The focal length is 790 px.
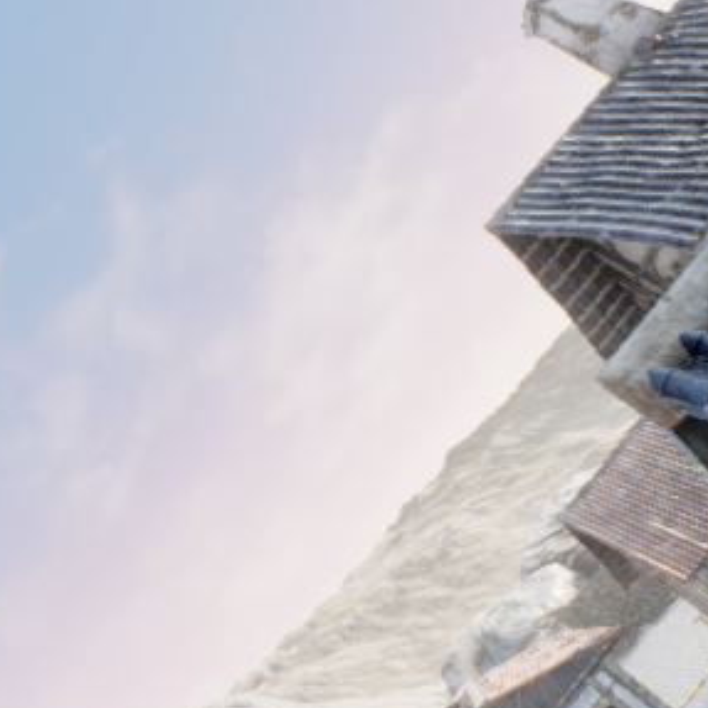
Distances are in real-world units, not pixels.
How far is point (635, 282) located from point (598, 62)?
14.6 ft

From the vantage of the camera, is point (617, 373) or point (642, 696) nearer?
point (617, 373)

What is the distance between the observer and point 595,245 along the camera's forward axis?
601 inches

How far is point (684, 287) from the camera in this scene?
11.1ft

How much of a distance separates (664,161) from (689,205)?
1.35 meters

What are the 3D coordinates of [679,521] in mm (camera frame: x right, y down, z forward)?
(8064, 4442, 22286)

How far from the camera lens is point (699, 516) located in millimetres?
22067

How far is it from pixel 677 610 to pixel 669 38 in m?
28.2

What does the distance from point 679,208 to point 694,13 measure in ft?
17.1

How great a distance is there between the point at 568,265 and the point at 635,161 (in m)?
2.41

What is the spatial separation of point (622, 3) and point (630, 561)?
1651 centimetres

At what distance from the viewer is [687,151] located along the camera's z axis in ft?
42.7

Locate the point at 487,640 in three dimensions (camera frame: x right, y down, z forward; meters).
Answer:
(6.84, 16.04, 45.36)

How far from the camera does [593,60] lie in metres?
16.6

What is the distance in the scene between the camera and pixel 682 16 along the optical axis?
1553 cm

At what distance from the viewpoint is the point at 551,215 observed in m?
13.9

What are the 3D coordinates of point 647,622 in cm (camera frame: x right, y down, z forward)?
(1320, 1283, 4000)

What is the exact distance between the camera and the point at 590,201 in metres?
13.5

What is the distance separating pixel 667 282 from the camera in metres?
14.8
